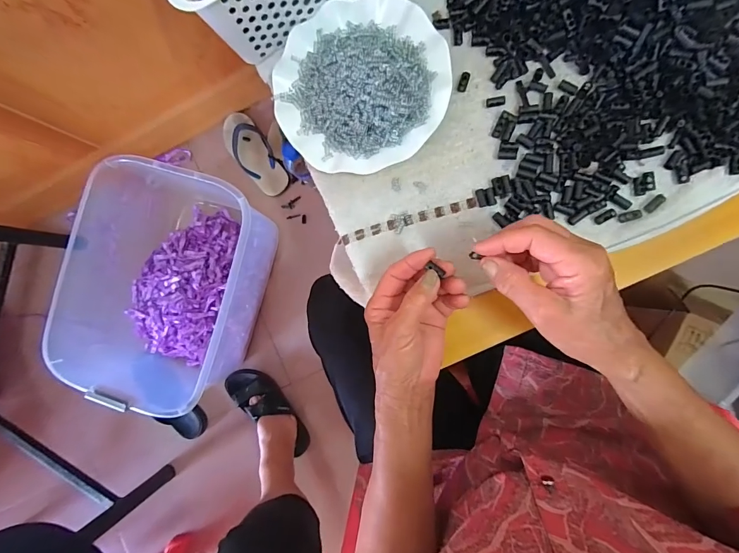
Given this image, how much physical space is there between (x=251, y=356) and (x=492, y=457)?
0.67m

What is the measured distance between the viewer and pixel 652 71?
355 mm

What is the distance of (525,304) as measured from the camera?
0.28 meters

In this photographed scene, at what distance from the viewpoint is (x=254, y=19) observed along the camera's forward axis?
0.36m

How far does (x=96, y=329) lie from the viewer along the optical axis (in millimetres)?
968

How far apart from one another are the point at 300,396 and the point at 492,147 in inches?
30.34

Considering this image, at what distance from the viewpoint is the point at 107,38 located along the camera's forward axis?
2.010 ft

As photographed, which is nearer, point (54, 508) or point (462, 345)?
point (462, 345)

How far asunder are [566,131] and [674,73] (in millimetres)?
100

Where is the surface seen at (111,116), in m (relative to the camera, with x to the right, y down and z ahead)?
(-0.548, -0.340, 0.771)

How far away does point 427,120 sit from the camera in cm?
38.2

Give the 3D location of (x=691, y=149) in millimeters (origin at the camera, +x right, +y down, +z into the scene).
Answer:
(306, -121, 359)

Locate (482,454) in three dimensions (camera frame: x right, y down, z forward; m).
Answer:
(0.121, 0.192, 0.402)

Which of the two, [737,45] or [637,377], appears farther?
[737,45]

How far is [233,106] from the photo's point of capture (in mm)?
927

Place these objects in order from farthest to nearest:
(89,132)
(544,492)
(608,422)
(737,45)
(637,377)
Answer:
(89,132) → (608,422) → (737,45) → (544,492) → (637,377)

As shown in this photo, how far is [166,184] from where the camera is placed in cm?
95.8

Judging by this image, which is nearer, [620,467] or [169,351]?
[620,467]

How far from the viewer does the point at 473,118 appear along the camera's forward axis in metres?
0.40

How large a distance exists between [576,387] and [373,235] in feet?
0.99

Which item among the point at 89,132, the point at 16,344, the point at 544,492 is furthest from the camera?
the point at 16,344

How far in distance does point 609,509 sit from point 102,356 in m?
1.16

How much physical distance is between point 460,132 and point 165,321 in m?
0.80
